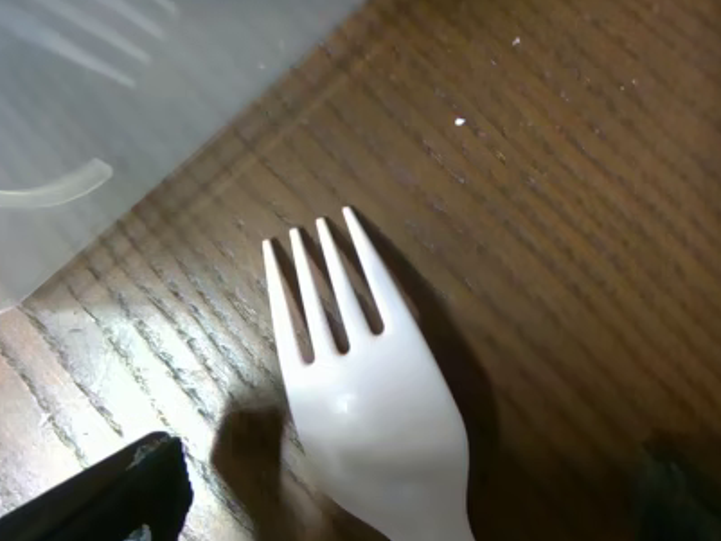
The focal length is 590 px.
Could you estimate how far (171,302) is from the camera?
0.110 metres

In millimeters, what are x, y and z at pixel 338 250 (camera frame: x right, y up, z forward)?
(-4, 3, 104)

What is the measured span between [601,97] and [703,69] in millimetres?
17

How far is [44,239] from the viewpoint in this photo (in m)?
0.114

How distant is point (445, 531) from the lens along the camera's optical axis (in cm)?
9.4

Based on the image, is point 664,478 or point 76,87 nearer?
point 664,478

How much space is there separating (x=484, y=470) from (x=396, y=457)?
1.7cm

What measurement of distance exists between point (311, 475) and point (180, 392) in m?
0.028

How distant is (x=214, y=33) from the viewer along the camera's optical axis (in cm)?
10.9

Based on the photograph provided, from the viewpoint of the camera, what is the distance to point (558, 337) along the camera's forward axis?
9.7 cm

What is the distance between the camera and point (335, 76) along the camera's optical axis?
10.5 cm

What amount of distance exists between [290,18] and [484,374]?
7.2 cm

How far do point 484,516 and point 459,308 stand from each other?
0.036m

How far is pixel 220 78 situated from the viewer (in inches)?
4.27

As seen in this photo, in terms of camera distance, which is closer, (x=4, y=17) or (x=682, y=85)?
(x=682, y=85)

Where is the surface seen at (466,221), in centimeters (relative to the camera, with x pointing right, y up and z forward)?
(1.9, 0.8, 10.0)

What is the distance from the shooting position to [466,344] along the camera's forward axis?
0.100 metres

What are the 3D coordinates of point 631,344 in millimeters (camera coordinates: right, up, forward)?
(46, -12, 95)

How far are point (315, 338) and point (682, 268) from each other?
0.063 metres

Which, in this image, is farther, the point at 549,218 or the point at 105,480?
the point at 549,218

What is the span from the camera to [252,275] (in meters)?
0.107
